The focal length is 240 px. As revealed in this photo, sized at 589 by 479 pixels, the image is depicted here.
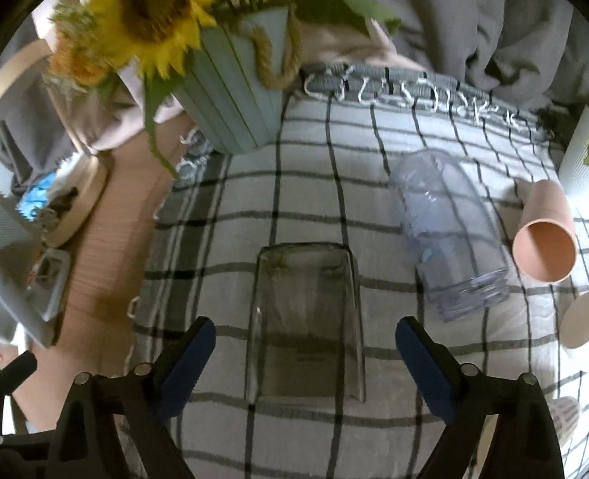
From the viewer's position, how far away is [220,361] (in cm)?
15.7

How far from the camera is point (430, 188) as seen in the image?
0.144 meters

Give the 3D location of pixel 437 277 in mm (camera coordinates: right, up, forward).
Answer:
(90, -24, 133)

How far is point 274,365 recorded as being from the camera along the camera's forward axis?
154 mm

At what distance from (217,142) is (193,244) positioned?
0.126m

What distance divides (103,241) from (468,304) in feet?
1.254

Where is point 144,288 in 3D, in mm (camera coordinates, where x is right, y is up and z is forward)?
(-144, -44, 196)

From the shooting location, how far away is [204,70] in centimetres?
15.6

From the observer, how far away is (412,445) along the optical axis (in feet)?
0.359

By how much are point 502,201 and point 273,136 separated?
0.926ft

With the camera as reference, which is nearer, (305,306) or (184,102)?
(305,306)

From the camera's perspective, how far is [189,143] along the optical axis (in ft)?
0.972

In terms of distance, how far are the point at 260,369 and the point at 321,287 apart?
0.249 feet

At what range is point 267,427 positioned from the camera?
0.131 meters

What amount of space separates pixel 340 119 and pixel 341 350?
268 millimetres

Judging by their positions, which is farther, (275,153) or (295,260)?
(275,153)

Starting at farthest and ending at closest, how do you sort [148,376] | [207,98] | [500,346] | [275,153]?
[275,153] > [207,98] > [500,346] > [148,376]

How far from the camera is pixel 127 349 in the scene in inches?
6.71

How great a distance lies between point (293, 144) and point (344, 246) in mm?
142

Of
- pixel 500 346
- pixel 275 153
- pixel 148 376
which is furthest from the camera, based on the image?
pixel 275 153

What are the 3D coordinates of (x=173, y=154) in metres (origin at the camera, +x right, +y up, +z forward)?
(-0.172, 0.122, 0.301)

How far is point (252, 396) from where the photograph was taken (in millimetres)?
143

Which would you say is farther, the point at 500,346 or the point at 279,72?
the point at 279,72
